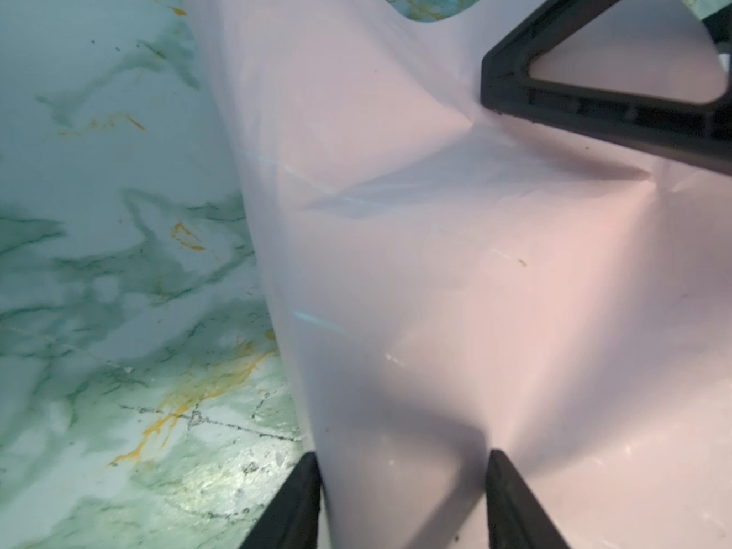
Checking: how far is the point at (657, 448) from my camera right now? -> 9.8cm
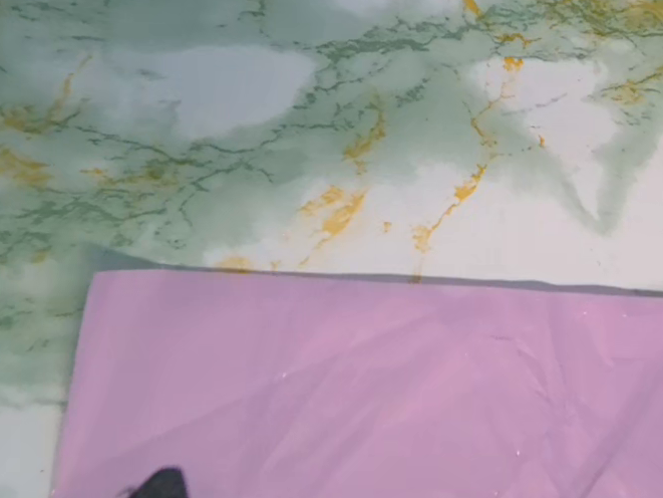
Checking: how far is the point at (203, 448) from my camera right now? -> 19.4cm
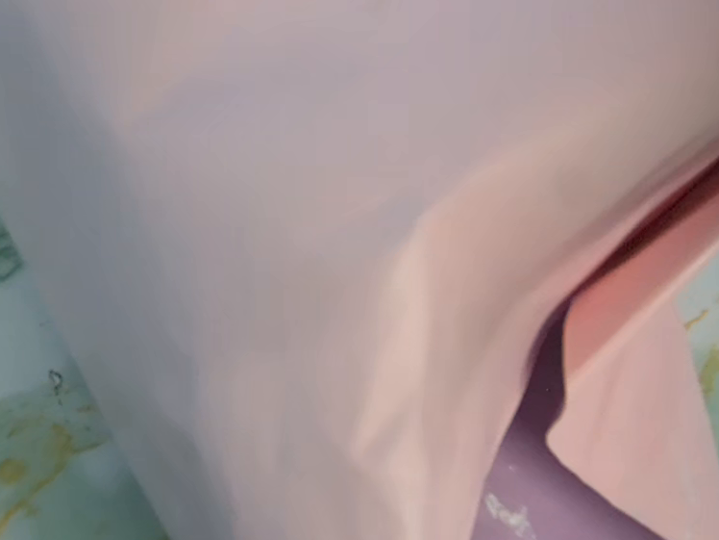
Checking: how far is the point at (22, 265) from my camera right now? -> 11.8cm
